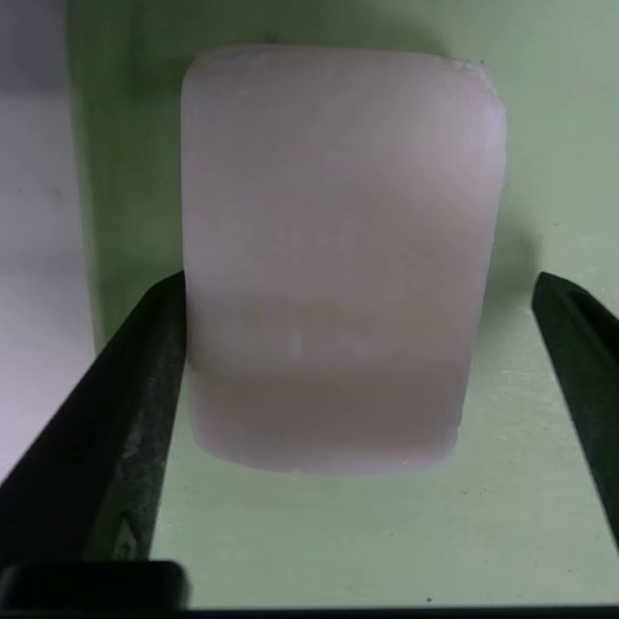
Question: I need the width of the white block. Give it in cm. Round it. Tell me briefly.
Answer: My estimate is 6 centimeters.

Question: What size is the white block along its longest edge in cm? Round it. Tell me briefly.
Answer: It's 8 centimeters long.

